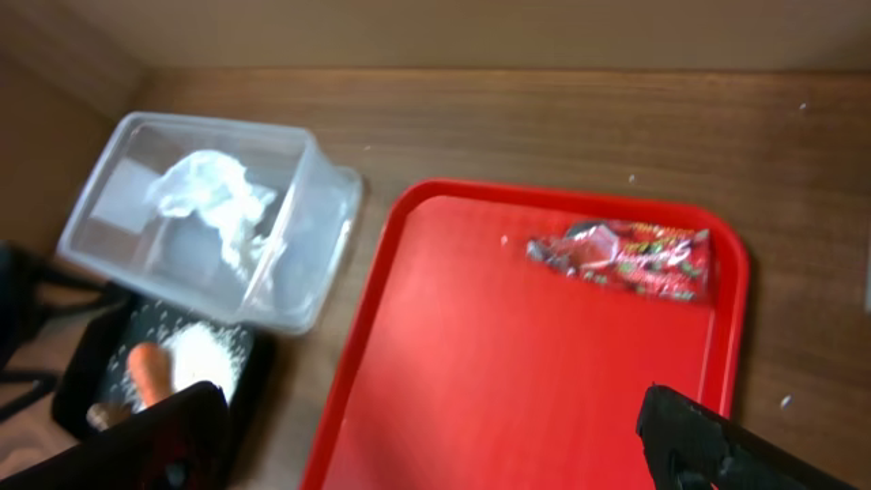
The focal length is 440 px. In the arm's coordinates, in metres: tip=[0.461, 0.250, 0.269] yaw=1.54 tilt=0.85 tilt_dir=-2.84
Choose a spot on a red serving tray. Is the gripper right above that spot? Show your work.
Red serving tray: at (504, 361)
Where the gripper would land: (560, 410)
Gap right in the image ≈ -0.042 m
Gap up in the image ≈ 0.039 m
Image right, in the arm's axes = (cos(yaw), sin(yaw)) = (cos(1.54), sin(1.54)) = (0.031, 1.000)
Image up, in the arm's axes = (-sin(yaw), cos(yaw)) = (-1.000, 0.031)
Move = gap right × image right + gap up × image up = -0.042 × (0.031, 1.000) + 0.039 × (-1.000, 0.031) = (-0.040, -0.041) m
Goal = tip + move = (0.461, 0.250) + (-0.040, -0.041) = (0.421, 0.209) m
Length of the move = √((-0.040)² + (-0.041)²) = 0.057 m
Lined up (within 0.02 m)? 0.057 ≥ 0.02, so no
